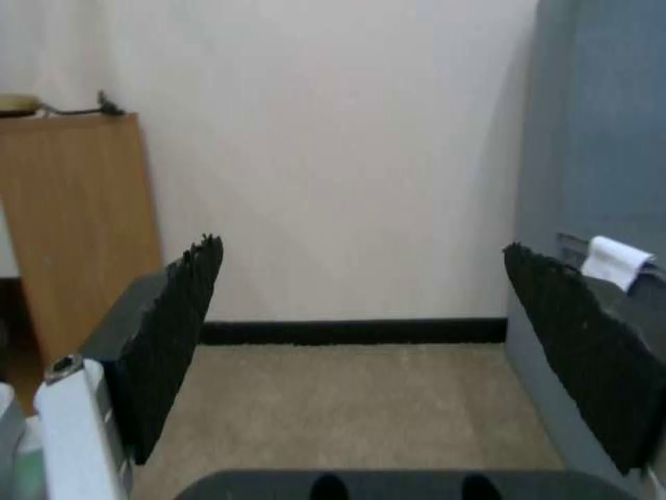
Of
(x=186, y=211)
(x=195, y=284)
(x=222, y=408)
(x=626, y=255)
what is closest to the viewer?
(x=195, y=284)

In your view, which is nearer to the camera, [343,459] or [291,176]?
[343,459]

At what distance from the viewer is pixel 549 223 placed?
59.0cm

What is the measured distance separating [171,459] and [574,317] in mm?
668

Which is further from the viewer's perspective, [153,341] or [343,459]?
[343,459]

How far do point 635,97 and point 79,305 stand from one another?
0.943 metres

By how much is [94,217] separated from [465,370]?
786 mm

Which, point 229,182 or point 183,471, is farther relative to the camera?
point 229,182

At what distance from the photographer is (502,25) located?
667mm

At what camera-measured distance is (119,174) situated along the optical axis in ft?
2.229

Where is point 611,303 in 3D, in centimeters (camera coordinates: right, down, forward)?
(7.3, 1.0, 8.8)

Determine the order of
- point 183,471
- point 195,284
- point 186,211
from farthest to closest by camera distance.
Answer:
point 186,211, point 183,471, point 195,284

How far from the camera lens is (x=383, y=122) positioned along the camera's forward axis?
0.728 meters

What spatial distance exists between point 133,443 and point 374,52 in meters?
0.722

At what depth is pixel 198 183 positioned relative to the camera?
30.95 inches

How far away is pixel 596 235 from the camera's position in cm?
46.8

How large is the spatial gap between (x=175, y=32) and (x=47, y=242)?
407mm

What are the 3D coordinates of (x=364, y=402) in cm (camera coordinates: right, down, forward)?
(6.5, 23.3, 69.3)

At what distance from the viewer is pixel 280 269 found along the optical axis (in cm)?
82.1

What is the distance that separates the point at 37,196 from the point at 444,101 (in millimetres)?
731

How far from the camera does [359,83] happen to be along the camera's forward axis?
2.342 ft

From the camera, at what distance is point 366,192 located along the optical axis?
0.765 m

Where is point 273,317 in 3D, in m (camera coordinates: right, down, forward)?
(-0.149, 0.125, 0.851)
